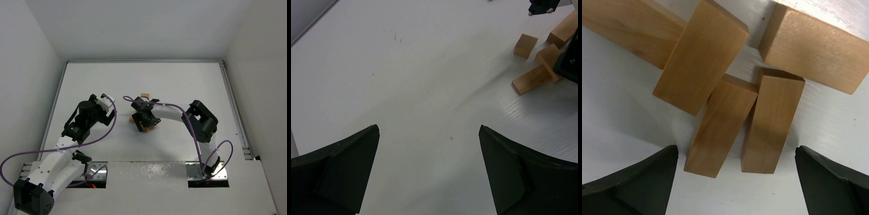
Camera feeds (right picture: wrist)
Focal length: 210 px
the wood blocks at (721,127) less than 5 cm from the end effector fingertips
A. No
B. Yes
B.
